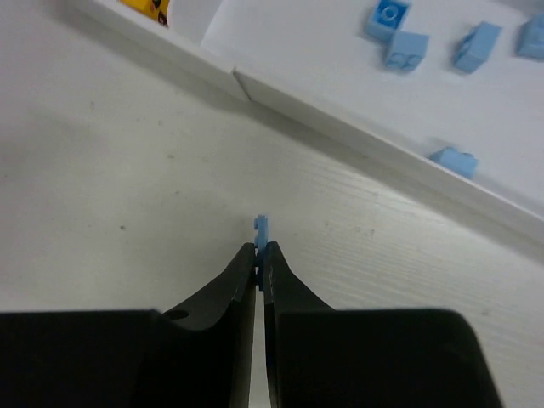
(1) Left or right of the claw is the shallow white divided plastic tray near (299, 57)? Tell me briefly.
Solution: Right for the shallow white divided plastic tray.
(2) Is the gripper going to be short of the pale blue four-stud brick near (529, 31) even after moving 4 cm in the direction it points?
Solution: yes
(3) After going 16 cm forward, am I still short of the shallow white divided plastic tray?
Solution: no
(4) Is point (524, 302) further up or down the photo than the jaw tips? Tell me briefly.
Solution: Point (524, 302) is further down in the photo.
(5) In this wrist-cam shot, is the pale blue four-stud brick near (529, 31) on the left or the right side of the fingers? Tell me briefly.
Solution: I'd say right.
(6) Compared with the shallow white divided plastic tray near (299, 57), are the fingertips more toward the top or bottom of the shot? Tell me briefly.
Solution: The fingertips are nearer the bottom of the shot than the shallow white divided plastic tray near (299, 57).
